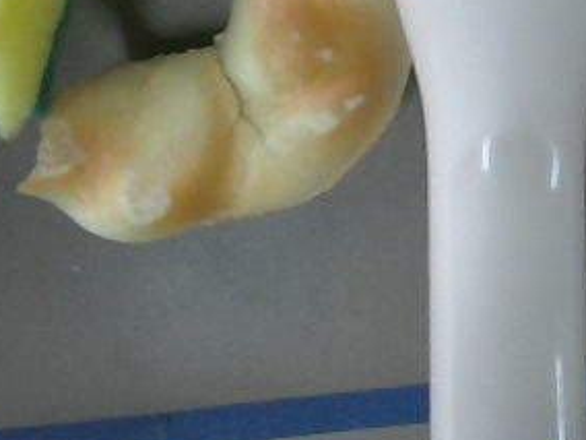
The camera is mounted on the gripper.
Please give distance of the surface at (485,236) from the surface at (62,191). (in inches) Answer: 3.5 inches
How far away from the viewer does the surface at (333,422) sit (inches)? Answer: 8.6 inches
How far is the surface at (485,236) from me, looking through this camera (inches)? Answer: 5.1 inches
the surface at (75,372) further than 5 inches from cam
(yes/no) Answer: Yes
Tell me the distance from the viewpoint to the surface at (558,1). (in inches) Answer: 4.9 inches
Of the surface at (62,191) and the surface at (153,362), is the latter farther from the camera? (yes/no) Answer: Yes
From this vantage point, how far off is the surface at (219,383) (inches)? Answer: 8.6 inches
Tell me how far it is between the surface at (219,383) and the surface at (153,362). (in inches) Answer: 0.6 inches
